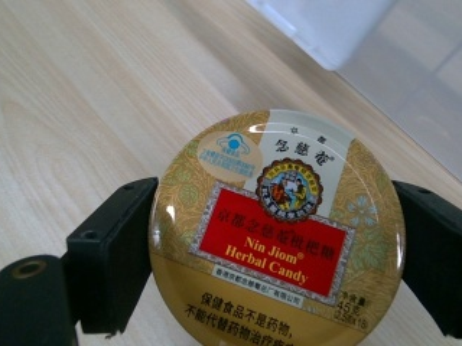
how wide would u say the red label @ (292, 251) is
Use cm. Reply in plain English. Something like 1.2cm.
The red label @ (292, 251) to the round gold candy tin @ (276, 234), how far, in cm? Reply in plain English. It's about 0.5cm.
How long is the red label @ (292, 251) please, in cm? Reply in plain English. About 3.1cm, I think.
